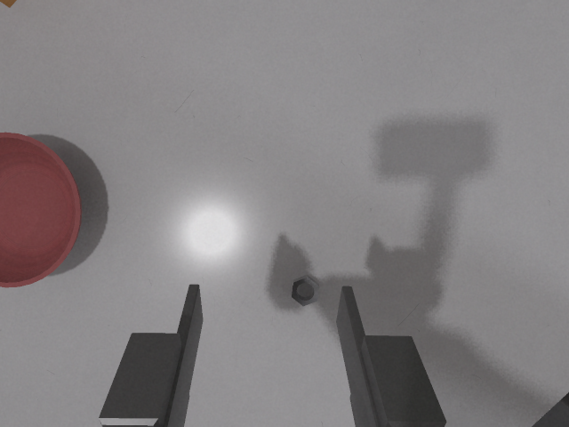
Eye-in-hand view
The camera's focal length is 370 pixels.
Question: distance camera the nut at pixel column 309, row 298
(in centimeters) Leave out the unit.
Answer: 23.0

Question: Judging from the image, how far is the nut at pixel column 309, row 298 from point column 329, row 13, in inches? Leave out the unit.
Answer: 7.0

